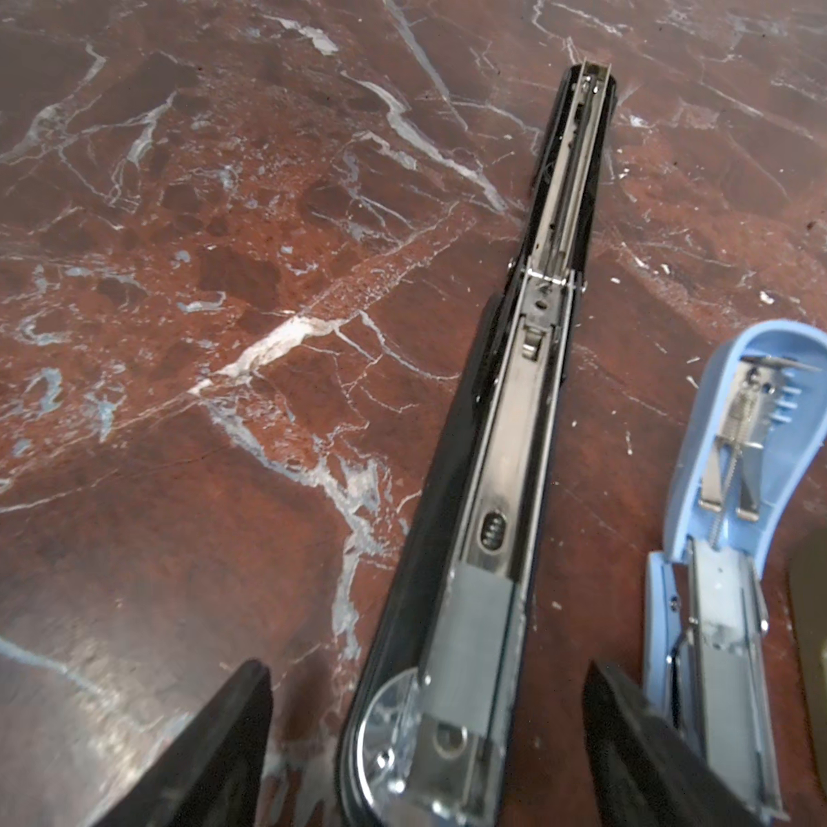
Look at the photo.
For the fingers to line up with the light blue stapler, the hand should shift 8.9cm right.
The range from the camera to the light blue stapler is 11.4cm.
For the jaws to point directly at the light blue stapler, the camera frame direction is up.
